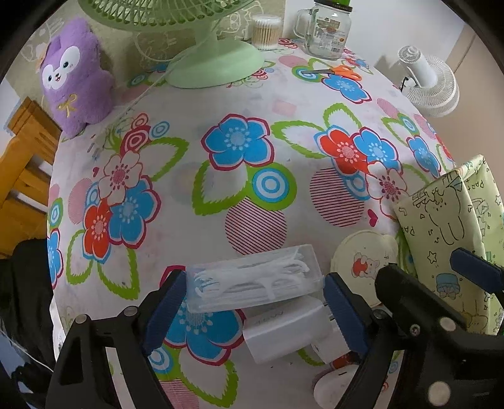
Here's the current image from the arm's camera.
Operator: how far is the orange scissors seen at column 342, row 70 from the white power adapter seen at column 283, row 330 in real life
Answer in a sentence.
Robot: The straight-line distance between the white power adapter seen at column 283, row 330 and the orange scissors seen at column 342, row 70 is 16 inches.
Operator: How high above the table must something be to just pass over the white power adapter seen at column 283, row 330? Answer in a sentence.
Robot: Measured up from the table, the highest point of the white power adapter seen at column 283, row 330 is at 2 inches.
